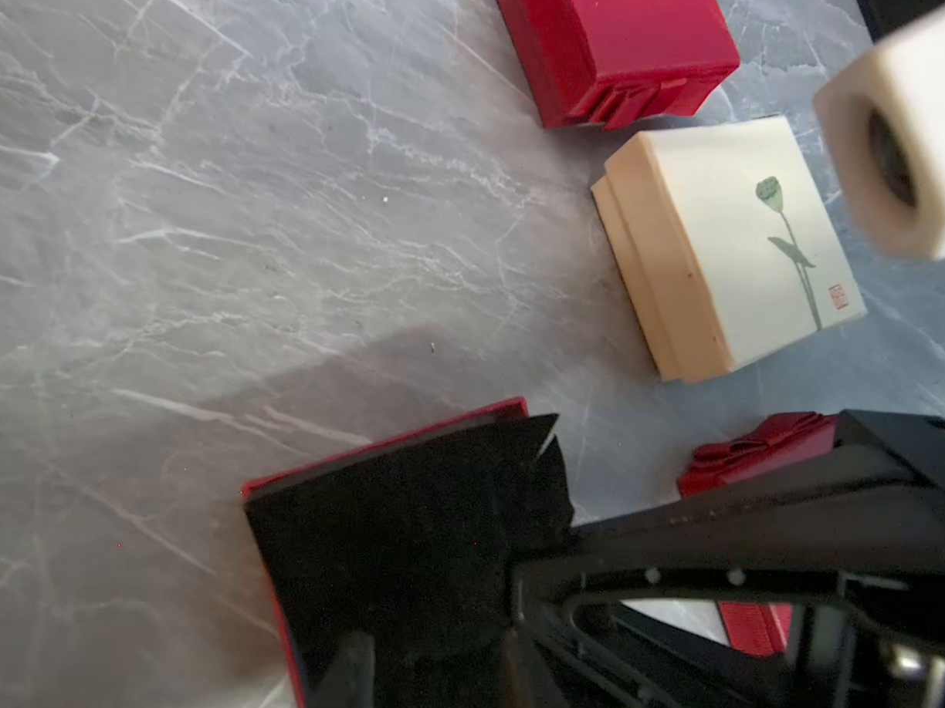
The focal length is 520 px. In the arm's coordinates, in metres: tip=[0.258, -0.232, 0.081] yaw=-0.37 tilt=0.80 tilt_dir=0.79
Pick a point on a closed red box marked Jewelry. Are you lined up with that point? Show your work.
Closed red box marked Jewelry: at (605, 15)
Spot straight below the gripper: (399, 629)
Gap right in the picture: about 0.078 m
Gap up in the picture: about 0.191 m
Picture right, in the arm's axes = (cos(yaw), sin(yaw)) = (cos(-0.37), sin(-0.37)) = (0.932, -0.362)
Picture up, in the arm's axes = (-sin(yaw), cos(yaw)) = (0.362, 0.932)
Move = gap right * picture right + gap up * picture up = 0.078 * (0.932, -0.362) + 0.191 * (0.362, 0.932) = (0.142, 0.150) m
Goal = tip + move = (0.258, -0.232) + (0.142, 0.150) = (0.400, -0.082) m
Length of the move = sqrt(0.142^2 + 0.150^2) = 0.207 m
Lined up (within 0.02 m)? 0.207 >= 0.02, so no
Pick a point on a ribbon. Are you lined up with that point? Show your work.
Ribbon: at (758, 455)
Spot straight below the gripper: (399, 629)
Gap right in the picture: about 0.155 m
Gap up in the picture: about 0.042 m
Picture right, in the arm's axes = (cos(yaw), sin(yaw)) = (cos(-0.37), sin(-0.37)) = (0.932, -0.362)
Picture up, in the arm's axes = (-sin(yaw), cos(yaw)) = (0.362, 0.932)
Move = gap right * picture right + gap up * picture up = 0.155 * (0.932, -0.362) + 0.042 * (0.362, 0.932) = (0.160, -0.017) m
Goal = tip + move = (0.258, -0.232) + (0.160, -0.017) = (0.418, -0.249) m
Length of the move = sqrt(0.160^2 + (-0.017)^2) = 0.161 m
Lined up (within 0.02 m)? 0.161 >= 0.02, so no
